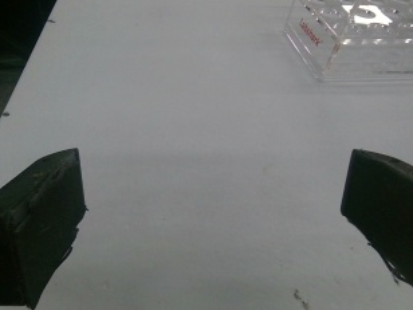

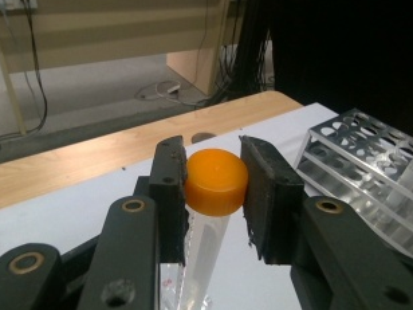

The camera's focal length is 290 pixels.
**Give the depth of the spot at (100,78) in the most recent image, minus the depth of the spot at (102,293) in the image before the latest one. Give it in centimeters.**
193.1 centimeters

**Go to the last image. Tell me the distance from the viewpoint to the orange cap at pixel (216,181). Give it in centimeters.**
8.2 centimeters

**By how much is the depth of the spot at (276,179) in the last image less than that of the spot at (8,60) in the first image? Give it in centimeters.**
113.5 centimeters

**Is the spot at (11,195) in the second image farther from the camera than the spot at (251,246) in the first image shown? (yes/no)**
yes

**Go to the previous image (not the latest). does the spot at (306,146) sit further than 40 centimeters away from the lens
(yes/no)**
no

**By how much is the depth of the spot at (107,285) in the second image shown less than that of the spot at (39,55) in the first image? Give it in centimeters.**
16.7 centimeters

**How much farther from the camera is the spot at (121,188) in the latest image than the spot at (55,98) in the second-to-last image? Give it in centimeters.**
15.1 centimeters

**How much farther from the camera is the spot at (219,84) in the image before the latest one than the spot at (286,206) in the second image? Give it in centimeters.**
13.5 centimeters

